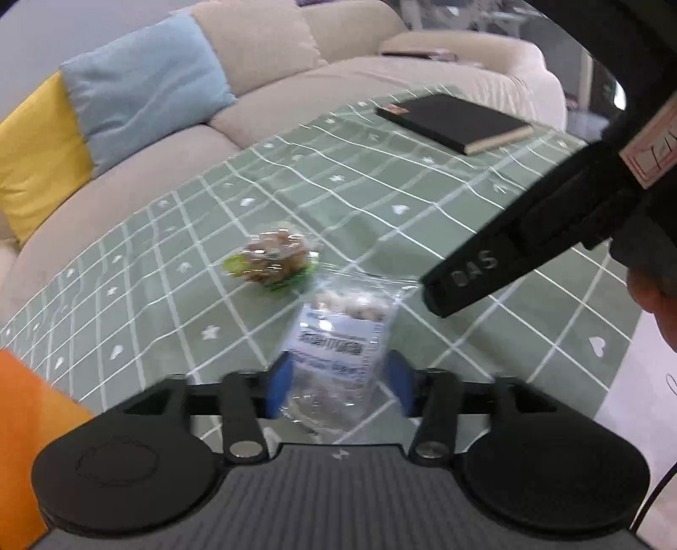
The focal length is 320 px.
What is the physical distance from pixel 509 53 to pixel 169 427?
1.107 meters

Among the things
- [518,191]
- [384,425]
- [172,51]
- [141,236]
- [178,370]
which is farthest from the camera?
[172,51]

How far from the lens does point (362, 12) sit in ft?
3.040

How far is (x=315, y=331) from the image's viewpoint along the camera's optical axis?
0.509 ft

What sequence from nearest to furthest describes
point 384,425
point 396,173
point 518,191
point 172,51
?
1. point 384,425
2. point 518,191
3. point 396,173
4. point 172,51

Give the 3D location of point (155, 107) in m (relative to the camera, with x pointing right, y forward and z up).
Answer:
(-0.468, 0.612, 0.446)

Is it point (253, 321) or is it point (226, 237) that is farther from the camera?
point (226, 237)

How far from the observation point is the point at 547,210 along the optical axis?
0.218 feet

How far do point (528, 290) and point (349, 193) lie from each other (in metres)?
0.192

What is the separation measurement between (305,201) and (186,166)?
316 mm

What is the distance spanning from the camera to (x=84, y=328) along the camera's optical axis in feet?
0.850

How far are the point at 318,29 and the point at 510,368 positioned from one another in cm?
119.6

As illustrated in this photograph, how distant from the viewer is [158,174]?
48.5cm

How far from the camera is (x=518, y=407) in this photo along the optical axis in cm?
7.9

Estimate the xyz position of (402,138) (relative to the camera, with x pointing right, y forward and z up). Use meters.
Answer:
(0.080, 0.372, 0.186)

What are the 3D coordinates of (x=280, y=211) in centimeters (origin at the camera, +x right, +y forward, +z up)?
(-6.0, 31.0, 7.2)

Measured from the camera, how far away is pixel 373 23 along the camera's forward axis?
3.155ft

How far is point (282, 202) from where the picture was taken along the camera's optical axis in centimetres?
32.1

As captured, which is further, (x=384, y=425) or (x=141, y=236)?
(x=141, y=236)

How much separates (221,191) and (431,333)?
0.325 m

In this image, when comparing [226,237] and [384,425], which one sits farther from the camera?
[226,237]

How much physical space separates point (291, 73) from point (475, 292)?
981 millimetres

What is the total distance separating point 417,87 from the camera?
546 mm
